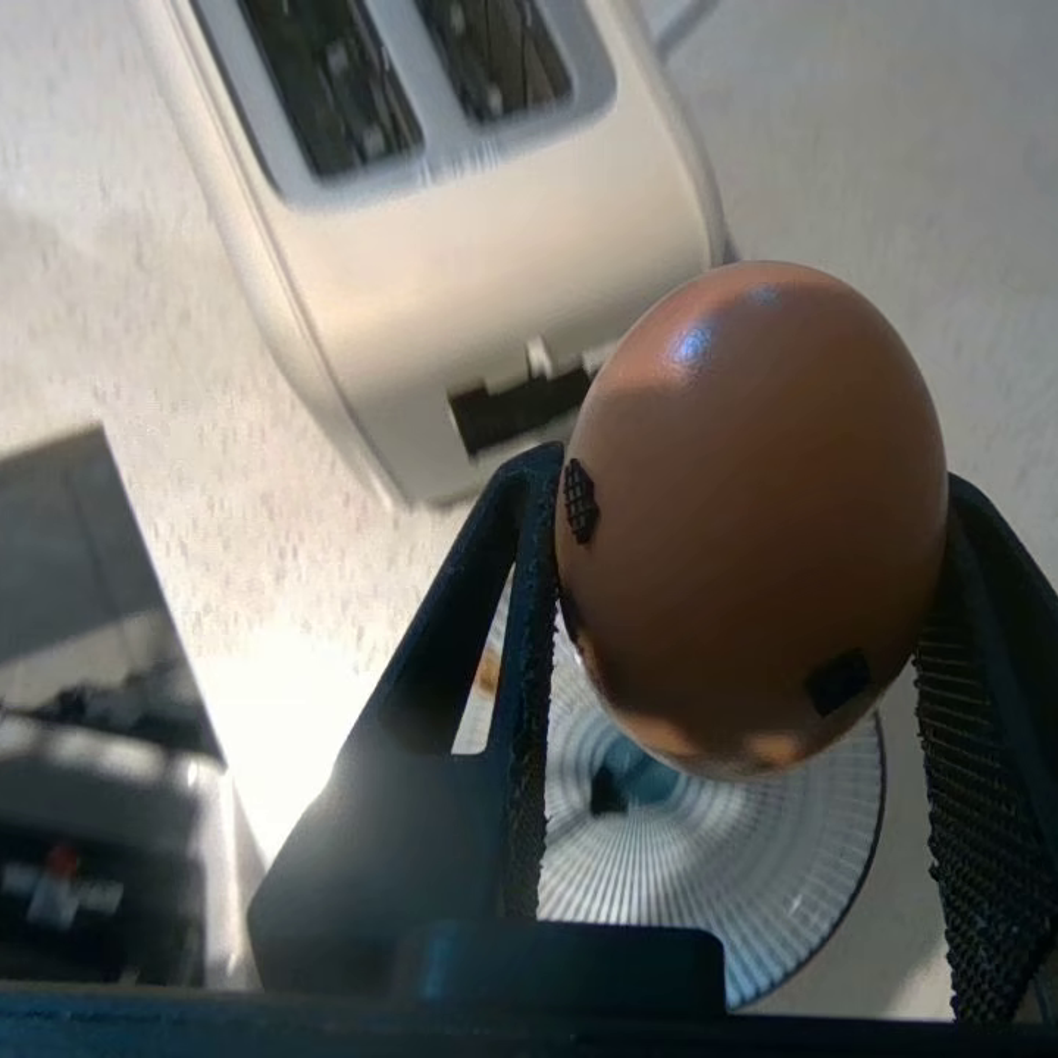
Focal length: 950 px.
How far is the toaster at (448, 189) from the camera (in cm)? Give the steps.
True span ~ 11.9 cm
Opposite edges: (245, 277), (668, 95)
Span in pixels = sqrt((668 - 245)**2 + (277 - 95)**2) = 460 px
Distance from the camera = focal length * true span / span in pixels = 950 * 11.9 / 460 = 24.6 cm
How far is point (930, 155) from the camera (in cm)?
44.8
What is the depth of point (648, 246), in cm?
24.8
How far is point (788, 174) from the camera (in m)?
0.436
